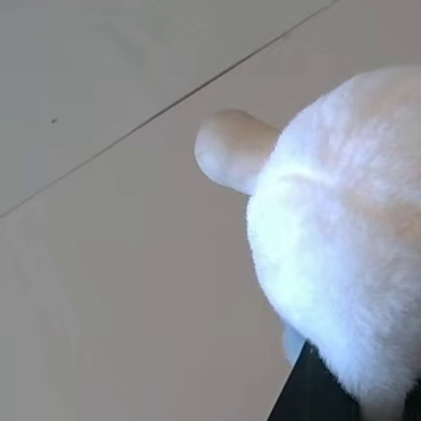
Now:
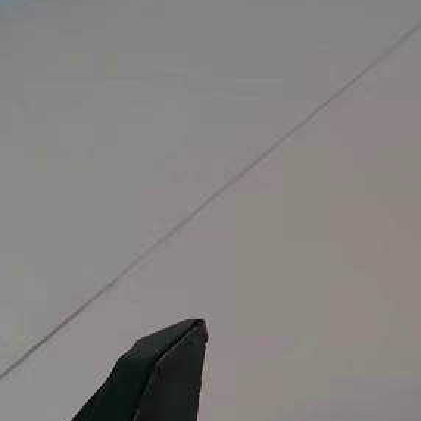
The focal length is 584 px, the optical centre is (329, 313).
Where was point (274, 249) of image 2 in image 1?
out of view
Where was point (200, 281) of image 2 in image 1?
[400, 53]
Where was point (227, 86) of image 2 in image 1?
out of view
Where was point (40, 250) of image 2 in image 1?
[223, 14]
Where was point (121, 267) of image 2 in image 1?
[310, 33]
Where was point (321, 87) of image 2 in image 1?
out of view
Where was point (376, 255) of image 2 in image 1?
out of view
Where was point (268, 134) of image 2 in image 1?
out of view
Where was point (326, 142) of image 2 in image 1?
out of view
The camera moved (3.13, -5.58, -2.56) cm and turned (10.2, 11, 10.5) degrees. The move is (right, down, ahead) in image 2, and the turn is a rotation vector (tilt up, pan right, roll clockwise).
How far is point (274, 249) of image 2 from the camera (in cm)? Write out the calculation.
In image 1: out of view, so can't triangulate
Estimated depth ~ 32.6 cm
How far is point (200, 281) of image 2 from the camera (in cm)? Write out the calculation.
In image 1: (400, 53)
Lens distortion: small
With the camera's turn undone = (400, 53) rotated by (-10.2, -11, -10.5) degrees = (250, 171)
Parallax in y = 171 - 281 = -110 px
Pixels from centre = 171 - 313 = -142 px
Depth = (focal length * move down - pixels from centre * move ahead) / parallax = (584 * (-5.58) - (-142) * (-2.56)) / (-110) = (-3258.72 - 363.52) / (-110) = -3622.24 / (-110) = 32.9 cm
